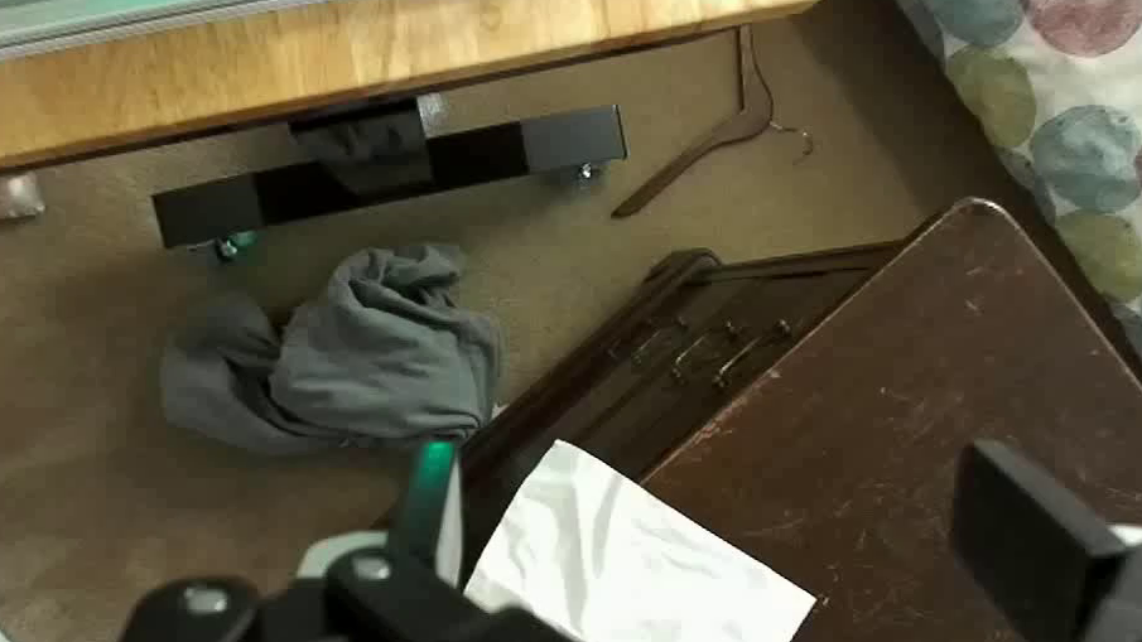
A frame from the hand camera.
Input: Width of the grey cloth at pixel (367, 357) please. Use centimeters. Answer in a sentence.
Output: In reality, the grey cloth at pixel (367, 357) is 21.5 cm wide.
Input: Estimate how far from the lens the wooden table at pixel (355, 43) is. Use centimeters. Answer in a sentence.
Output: In camera coordinates, the wooden table at pixel (355, 43) has a depth of 59.1 cm.
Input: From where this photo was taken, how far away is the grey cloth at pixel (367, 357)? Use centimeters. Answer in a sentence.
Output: The camera is separated from the grey cloth at pixel (367, 357) by 121.0 cm.
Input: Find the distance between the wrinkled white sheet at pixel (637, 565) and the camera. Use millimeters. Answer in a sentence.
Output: The wrinkled white sheet at pixel (637, 565) lies at roughly 588 mm from the camera.
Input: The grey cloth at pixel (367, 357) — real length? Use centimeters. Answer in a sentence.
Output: The longest measurement of the grey cloth at pixel (367, 357) is around 46.2 cm.
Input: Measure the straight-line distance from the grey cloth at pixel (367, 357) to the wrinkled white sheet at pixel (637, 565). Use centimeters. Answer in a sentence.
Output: From the grey cloth at pixel (367, 357) to the wrinkled white sheet at pixel (637, 565) it is 69.7 cm.
